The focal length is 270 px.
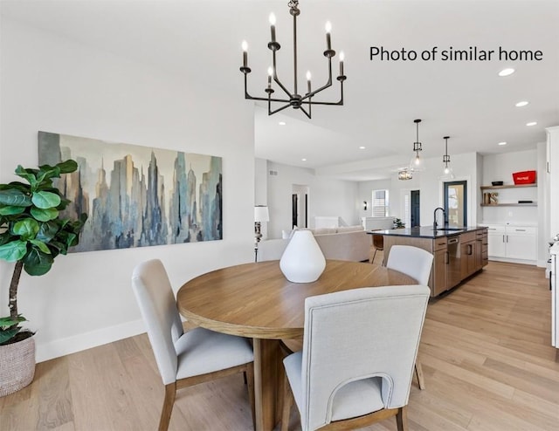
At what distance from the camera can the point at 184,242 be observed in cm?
281

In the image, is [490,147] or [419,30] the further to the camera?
[490,147]

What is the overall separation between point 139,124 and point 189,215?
3.16 feet

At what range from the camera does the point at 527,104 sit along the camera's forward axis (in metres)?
3.43

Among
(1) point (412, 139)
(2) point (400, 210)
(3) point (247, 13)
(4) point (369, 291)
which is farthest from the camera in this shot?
(2) point (400, 210)

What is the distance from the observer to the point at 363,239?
20.0 feet

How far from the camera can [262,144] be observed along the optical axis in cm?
609

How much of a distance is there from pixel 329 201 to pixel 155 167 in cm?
846

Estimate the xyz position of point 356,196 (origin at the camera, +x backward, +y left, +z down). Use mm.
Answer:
(-11805, -3340, -812)

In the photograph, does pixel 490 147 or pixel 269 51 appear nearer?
pixel 269 51

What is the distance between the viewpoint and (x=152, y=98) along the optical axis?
103 inches

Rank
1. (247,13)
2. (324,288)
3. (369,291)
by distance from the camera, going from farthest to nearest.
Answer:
(247,13) → (324,288) → (369,291)

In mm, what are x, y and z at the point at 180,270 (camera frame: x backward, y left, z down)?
(-2805, 1018, 569)

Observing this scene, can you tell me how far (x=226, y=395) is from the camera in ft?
5.74

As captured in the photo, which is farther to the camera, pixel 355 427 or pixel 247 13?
pixel 247 13

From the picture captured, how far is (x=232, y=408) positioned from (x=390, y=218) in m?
8.20

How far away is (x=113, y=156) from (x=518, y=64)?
147 inches

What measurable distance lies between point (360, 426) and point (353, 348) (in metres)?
0.39

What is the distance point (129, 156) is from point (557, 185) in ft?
18.0

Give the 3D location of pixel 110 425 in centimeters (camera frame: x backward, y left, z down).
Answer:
(-149, 92, 115)

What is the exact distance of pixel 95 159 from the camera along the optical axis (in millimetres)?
2287

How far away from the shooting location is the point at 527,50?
89.7 inches

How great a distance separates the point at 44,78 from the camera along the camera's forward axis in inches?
82.4
